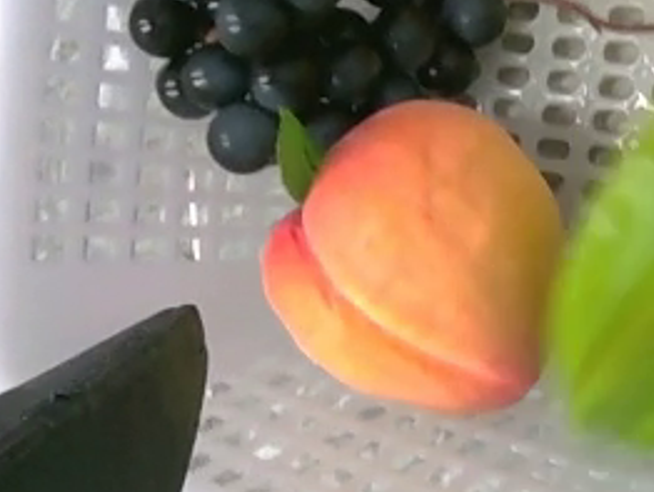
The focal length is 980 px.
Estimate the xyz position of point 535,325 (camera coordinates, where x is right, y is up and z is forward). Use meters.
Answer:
(0.049, -0.019, 0.227)

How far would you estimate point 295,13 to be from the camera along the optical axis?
0.802ft

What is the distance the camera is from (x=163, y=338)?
0.463 feet

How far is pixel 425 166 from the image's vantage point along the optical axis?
0.718 feet

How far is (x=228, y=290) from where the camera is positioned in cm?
30.9

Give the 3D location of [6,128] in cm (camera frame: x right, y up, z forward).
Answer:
(-8.0, 3.0, 26.1)

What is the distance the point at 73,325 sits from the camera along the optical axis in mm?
278

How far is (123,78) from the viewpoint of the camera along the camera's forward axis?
27.4 cm

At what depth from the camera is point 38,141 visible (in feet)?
0.868

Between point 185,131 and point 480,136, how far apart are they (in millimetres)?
98

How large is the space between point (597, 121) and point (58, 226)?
0.147 m

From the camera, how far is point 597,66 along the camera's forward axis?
0.856 feet

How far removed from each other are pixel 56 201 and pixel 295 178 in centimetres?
7.1

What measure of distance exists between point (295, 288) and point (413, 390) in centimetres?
3.8

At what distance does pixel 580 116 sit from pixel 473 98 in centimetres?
3.5

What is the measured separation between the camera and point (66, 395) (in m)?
0.114

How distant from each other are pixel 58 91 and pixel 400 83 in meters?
0.088

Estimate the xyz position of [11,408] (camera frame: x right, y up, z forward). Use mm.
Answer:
(-33, -17, 111)
